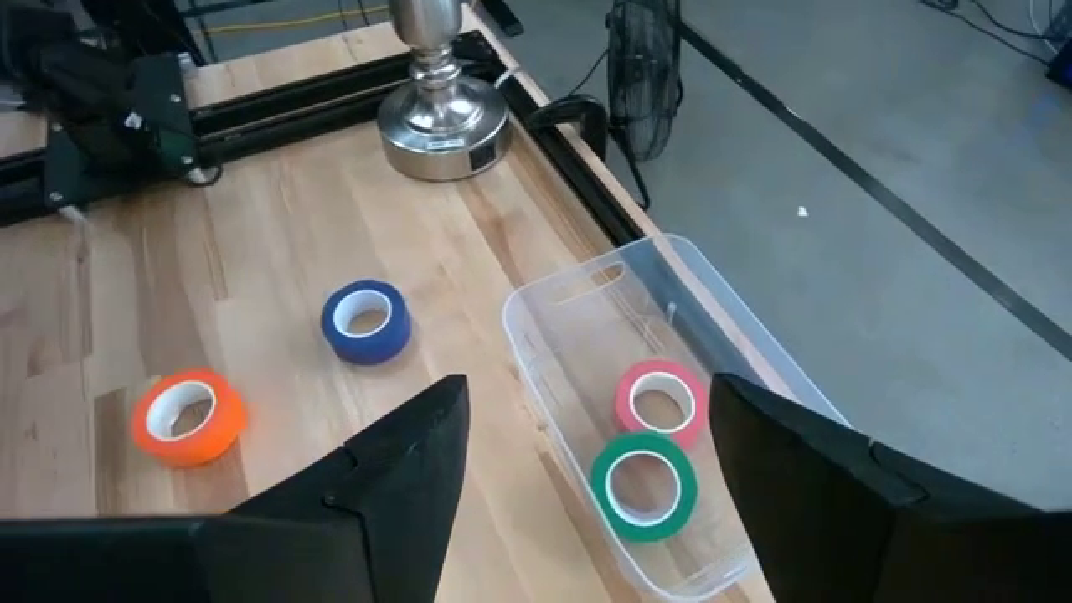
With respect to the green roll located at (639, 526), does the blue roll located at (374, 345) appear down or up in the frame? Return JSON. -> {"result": "up"}
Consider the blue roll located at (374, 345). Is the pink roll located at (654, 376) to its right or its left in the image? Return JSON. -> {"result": "right"}
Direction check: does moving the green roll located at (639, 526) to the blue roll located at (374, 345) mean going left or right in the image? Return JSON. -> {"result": "left"}
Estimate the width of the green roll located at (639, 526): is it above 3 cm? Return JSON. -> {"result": true}
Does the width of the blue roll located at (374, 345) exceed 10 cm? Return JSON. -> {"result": false}
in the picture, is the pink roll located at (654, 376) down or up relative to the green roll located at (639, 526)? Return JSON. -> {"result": "up"}
